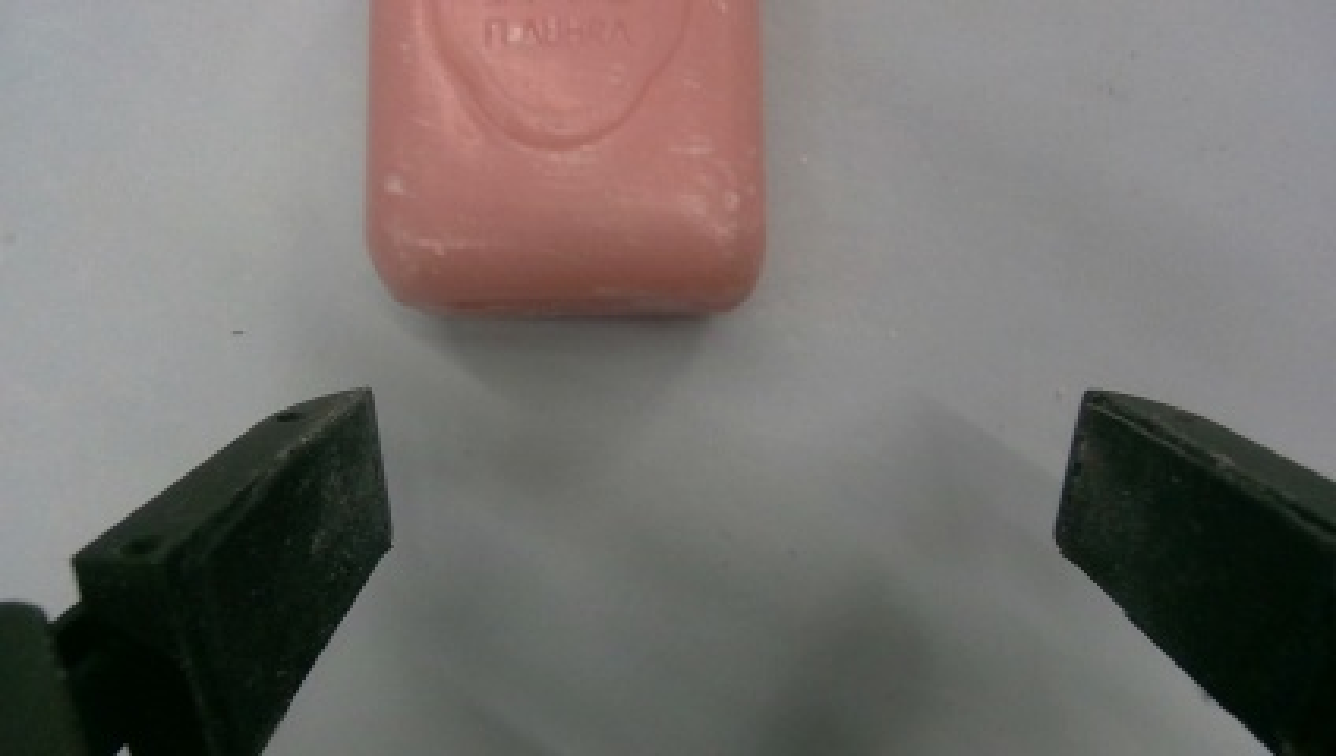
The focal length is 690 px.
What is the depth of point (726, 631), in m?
0.107
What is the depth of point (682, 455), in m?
0.108
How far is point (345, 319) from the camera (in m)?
0.110
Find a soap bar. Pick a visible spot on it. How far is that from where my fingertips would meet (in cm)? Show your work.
Where the fingertips would meet: at (720, 430), depth ~ 11.2 cm
Soap bar: at (568, 181), depth ~ 8.1 cm
Forward = object depth - fingertip depth = 8.1 - 11.2 = -3.1 cm
Right of the fingertips ~ -2.0 cm
Down from the fingertips ~ -3.2 cm
Total distance = sqrt(forward**2 + right**2 + down**2) = sqrt((-3.1)**2 + (-2.0)**2 + (-3.2)**2) = 4.9 cm
